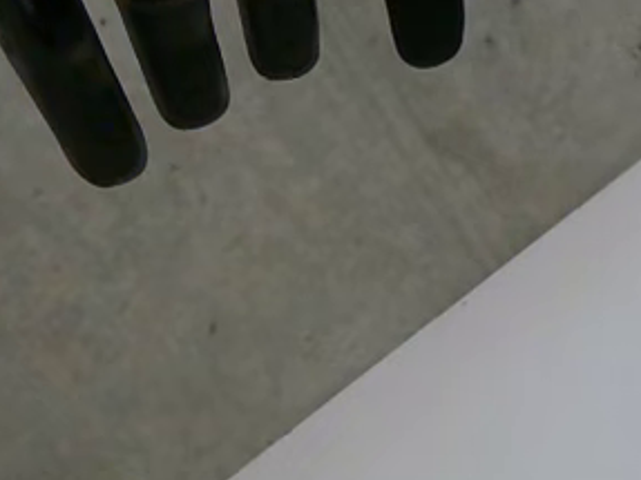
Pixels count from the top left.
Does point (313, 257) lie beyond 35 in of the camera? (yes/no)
No.

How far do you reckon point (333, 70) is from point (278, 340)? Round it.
8 in.

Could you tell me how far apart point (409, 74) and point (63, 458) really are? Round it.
15 in.

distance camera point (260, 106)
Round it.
27 in.

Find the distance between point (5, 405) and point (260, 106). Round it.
11 in.

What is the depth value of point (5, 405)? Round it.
26 in.

